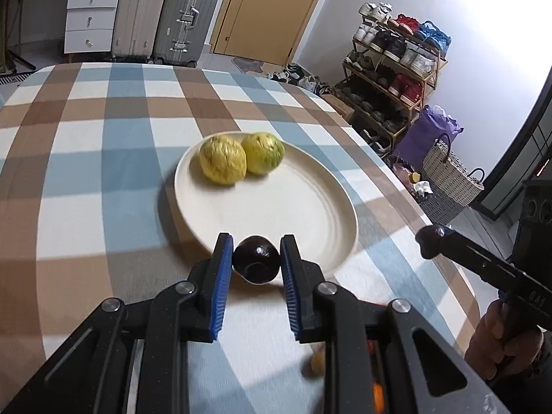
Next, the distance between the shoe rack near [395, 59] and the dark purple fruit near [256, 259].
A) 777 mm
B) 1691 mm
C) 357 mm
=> B
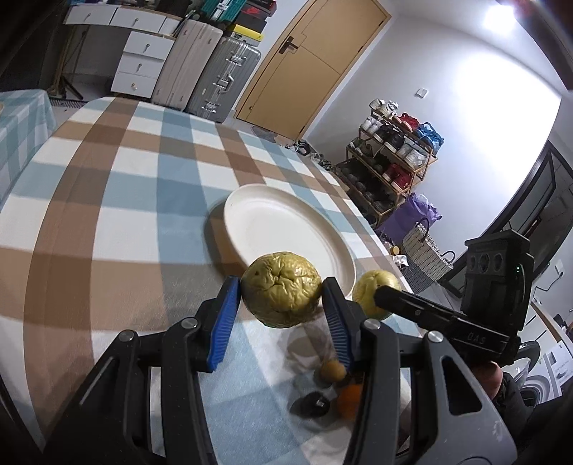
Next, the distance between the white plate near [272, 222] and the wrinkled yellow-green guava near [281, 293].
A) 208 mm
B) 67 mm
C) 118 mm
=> A
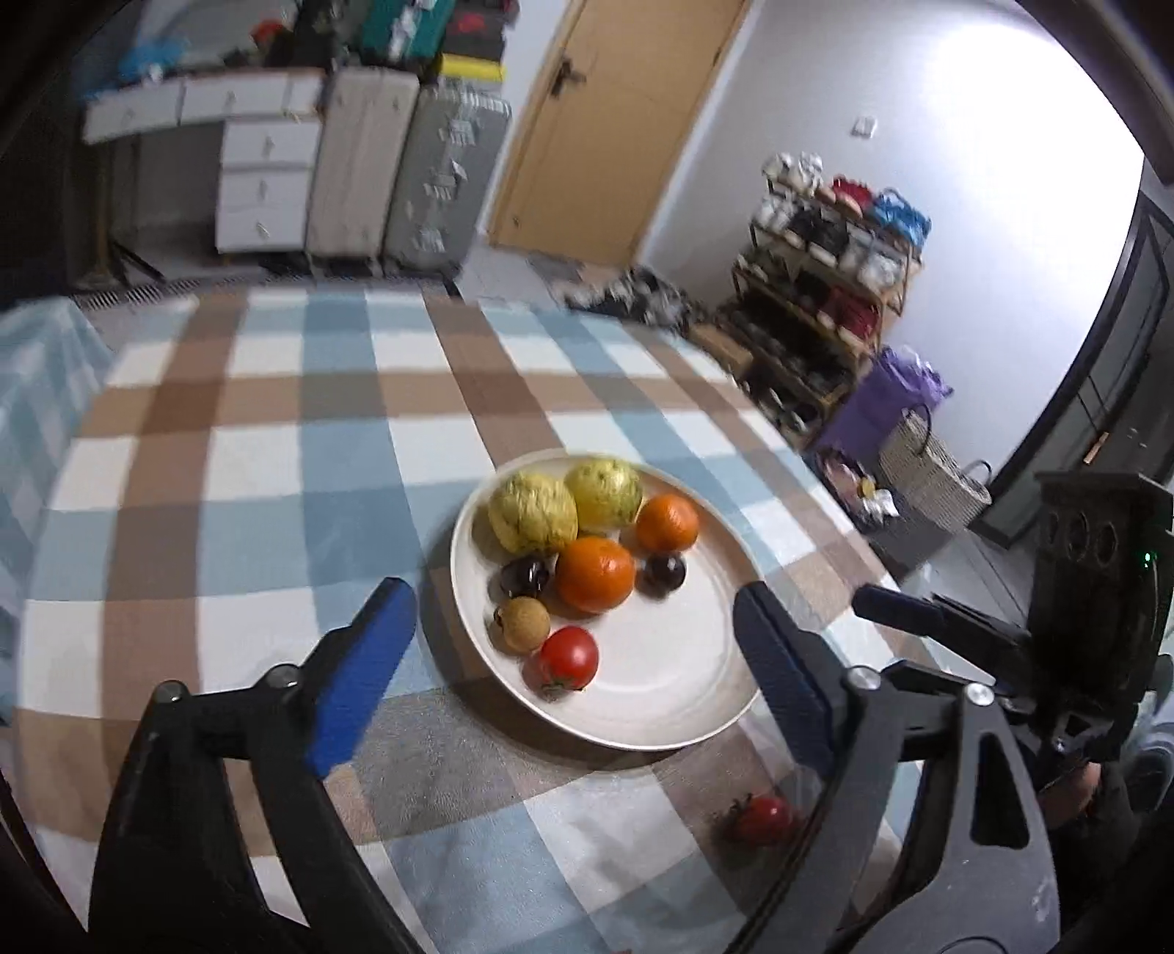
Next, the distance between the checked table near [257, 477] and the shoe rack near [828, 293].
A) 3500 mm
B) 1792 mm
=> B
